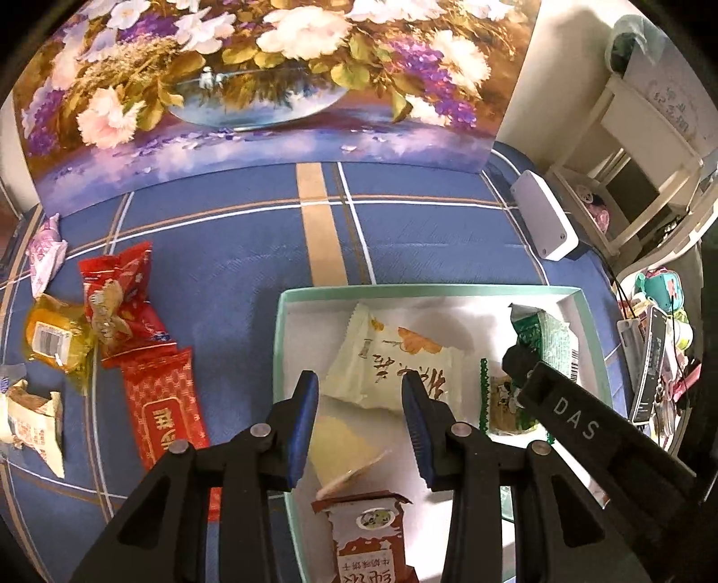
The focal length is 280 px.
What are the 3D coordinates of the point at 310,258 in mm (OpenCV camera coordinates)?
(-37, -39, 212)

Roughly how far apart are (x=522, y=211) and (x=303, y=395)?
34.4cm

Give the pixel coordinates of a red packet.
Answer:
(119, 301)

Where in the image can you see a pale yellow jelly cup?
[341,449]

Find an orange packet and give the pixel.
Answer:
(54, 341)

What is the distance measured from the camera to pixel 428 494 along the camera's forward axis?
15.0cm

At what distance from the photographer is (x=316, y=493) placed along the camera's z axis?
139 mm

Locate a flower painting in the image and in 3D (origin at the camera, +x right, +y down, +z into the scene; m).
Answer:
(269, 90), at (-0.080, -0.198, 0.183)

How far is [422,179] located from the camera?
11.09 inches

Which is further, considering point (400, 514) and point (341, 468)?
point (341, 468)

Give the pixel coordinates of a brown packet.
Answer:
[368,534]

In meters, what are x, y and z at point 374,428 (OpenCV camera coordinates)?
(0.011, 0.077, 0.165)

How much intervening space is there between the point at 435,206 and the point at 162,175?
0.295 meters

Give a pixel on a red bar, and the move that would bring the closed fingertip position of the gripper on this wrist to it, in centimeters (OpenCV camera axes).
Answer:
[166,404], offset (-12.2, 2.7, 0.6)

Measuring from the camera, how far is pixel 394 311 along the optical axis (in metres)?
0.199

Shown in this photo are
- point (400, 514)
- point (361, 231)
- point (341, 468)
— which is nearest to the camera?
point (400, 514)

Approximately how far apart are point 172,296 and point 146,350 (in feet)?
0.156

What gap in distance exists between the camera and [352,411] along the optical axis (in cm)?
16.7

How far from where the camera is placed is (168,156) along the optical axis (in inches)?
7.87

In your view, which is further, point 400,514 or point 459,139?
point 459,139

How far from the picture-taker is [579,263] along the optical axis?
292 mm

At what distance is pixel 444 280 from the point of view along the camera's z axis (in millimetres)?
227

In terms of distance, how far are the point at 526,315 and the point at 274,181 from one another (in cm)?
24.5
